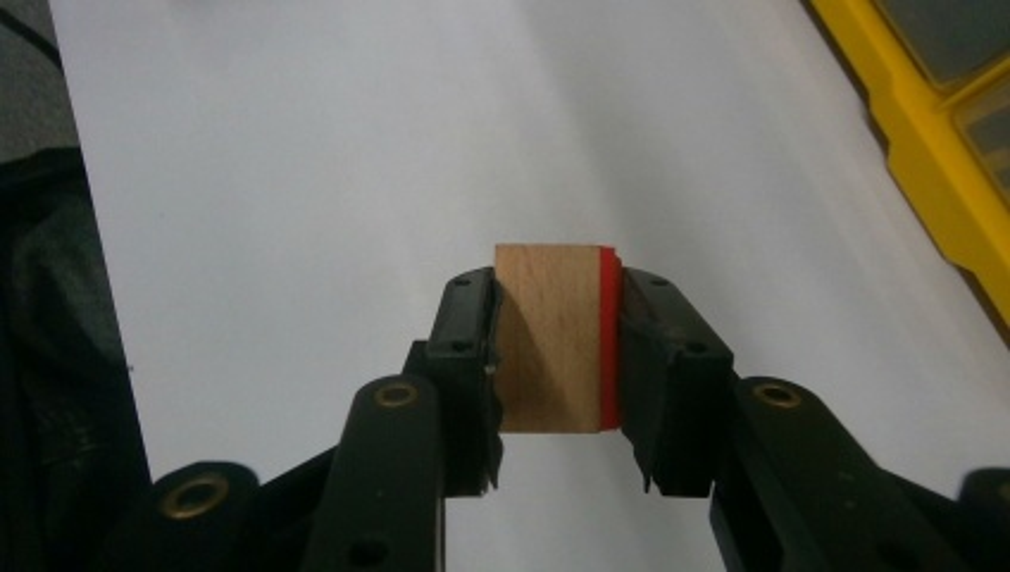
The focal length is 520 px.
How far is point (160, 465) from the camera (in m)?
0.201
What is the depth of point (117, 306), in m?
0.215
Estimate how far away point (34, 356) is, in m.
0.273
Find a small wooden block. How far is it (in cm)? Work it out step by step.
Pixel: (556, 389)
Edges: (557, 246), (557, 432)
Size in the image = 432 - 246 = 186 px
Real size: about 3.4 cm
Distance from the camera = focal length * real size / size in the image = 520 * 3.4 / 186 = 9.5 cm
